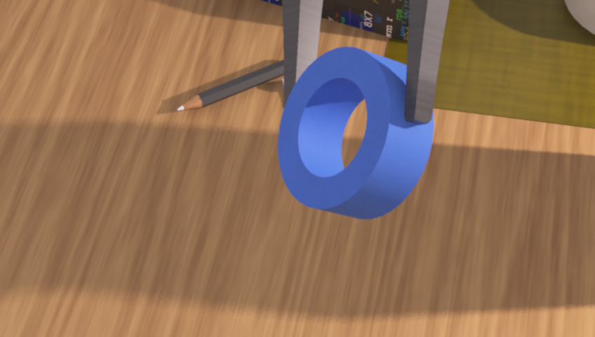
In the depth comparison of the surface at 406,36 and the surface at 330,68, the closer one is the surface at 330,68.
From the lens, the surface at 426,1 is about 43.6 cm away.
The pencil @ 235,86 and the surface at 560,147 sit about 20.9 cm from each other.
